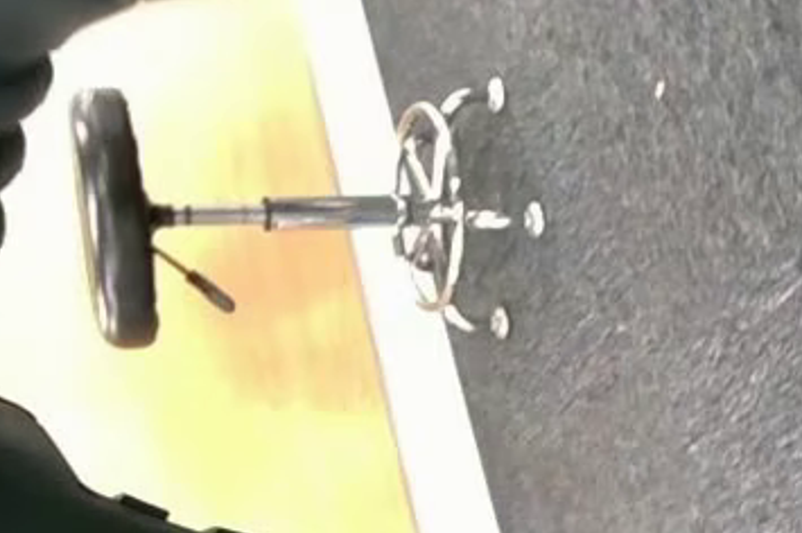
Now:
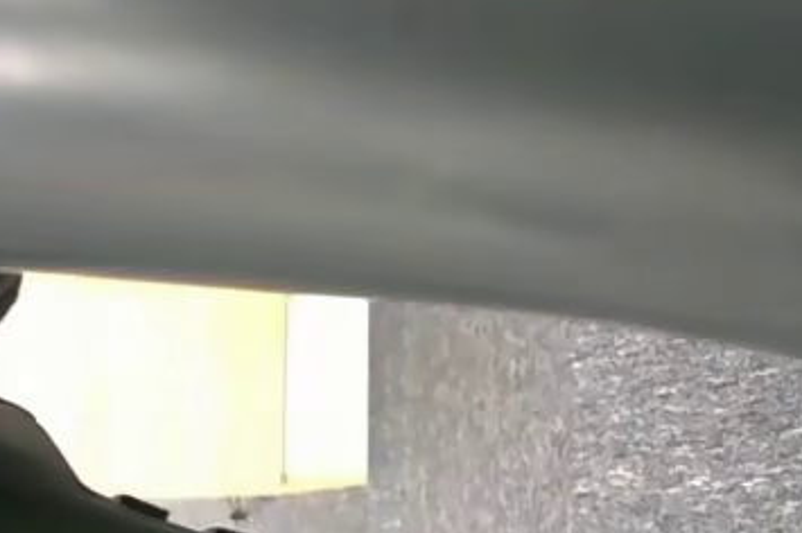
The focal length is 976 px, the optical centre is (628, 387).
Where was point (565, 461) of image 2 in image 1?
out of view
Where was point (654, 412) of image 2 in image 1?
[783, 464]
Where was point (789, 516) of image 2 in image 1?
out of view
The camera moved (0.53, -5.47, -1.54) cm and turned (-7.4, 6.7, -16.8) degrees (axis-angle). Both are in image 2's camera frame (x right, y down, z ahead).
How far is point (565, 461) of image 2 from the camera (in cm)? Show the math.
Same point in image 1: out of view, so can't triangulate
Depth ≈ 130.2 cm
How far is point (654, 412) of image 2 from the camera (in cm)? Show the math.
Same point in image 1: (783, 464)
Lens distortion: small
Corrected for the turn = (783, 464) rotated by (7.4, -6.7, 16.8) degrees = (659, 364)
Parallax in y = 364 - 412 = -48 px
Pixels from centre = 364 - 387 = -23 px
Depth = (focal length · move down - pixels from centre · move ahead) / parallax = (976 · (-5.47) - (-23) · (-1.54)) / (-48) = (-5338.72 - 35.42) / (-48) = -5374.14 / (-48) = 112.0 cm
